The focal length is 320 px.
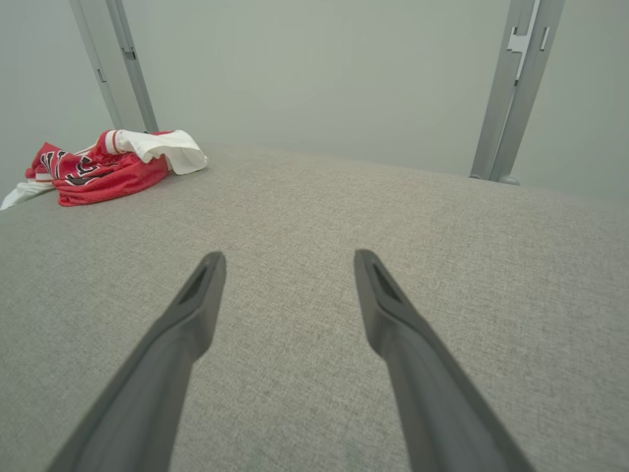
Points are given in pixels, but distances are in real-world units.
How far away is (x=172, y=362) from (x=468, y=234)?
278mm

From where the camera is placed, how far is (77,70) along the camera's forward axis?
736mm

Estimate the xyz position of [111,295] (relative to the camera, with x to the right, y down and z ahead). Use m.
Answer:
(-0.168, 0.050, 0.248)

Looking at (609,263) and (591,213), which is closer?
(609,263)

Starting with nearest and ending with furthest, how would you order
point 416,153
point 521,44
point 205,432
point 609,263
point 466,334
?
point 205,432
point 466,334
point 609,263
point 521,44
point 416,153

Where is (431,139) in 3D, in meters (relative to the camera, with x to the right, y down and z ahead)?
(0.224, -0.187, 0.648)

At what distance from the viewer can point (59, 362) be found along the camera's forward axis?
200 millimetres

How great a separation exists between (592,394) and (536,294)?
70 millimetres

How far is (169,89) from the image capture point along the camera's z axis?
861 mm

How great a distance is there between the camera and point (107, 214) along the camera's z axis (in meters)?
0.35

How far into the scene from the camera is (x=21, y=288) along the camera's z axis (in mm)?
259

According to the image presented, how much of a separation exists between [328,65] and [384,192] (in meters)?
0.42

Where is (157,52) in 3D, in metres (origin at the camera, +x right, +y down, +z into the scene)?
(-0.420, -0.495, 0.808)

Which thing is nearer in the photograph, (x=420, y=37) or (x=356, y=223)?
(x=356, y=223)

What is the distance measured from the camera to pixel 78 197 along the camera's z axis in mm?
382

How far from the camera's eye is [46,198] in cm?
41.1

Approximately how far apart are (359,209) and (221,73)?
0.63 m

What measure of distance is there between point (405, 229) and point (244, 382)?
0.19 meters

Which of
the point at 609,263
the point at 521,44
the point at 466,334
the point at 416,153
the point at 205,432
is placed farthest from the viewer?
the point at 416,153

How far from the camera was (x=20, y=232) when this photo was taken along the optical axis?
339mm

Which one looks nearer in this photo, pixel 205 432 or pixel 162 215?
pixel 205 432

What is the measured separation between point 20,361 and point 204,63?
2.542ft

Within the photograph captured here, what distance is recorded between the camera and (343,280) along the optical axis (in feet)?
0.83
